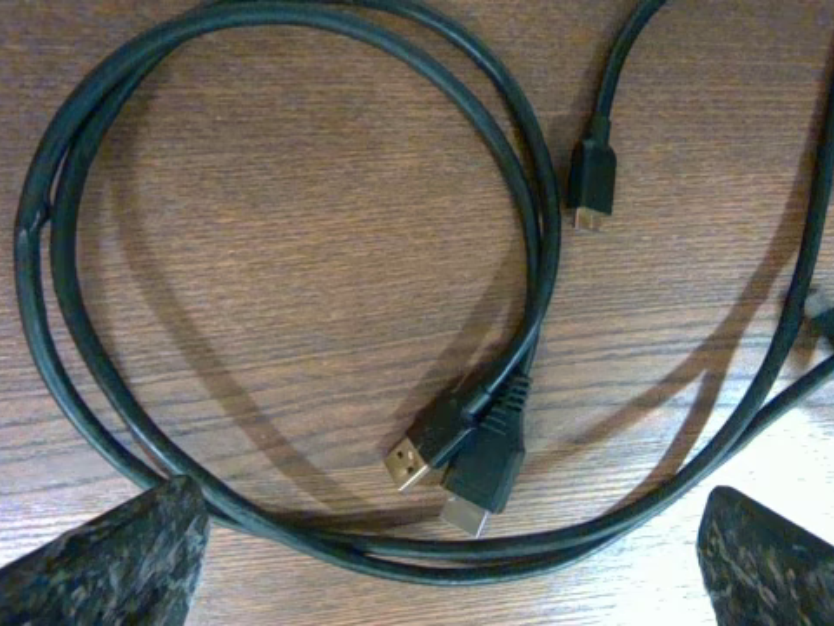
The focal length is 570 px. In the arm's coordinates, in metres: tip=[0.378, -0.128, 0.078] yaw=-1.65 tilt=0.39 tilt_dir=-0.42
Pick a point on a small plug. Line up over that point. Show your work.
Small plug: at (593, 171)
Spot straight below the gripper: (425, 393)
Offset right in the image ≈ 0.051 m
Offset up in the image ≈ 0.071 m
Image right, in the arm's axes = (cos(yaw), sin(yaw)) = (cos(-1.65), sin(-1.65)) = (-0.079, -0.997)
Image up, in the arm's axes = (-sin(yaw), cos(yaw)) = (0.997, -0.079)
Move = offset right × image right + offset up × image up = 0.051 × (-0.079, -0.997) + 0.071 × (0.997, -0.079) = (0.067, -0.056) m
Target = tip + move = (0.378, -0.128) + (0.067, -0.056) = (0.445, -0.184) m
Length of the move = √(0.067² + (-0.056)²) = 0.087 m
Lined up to begin with (within 0.02 m)? 0.087 ≥ 0.02, so no
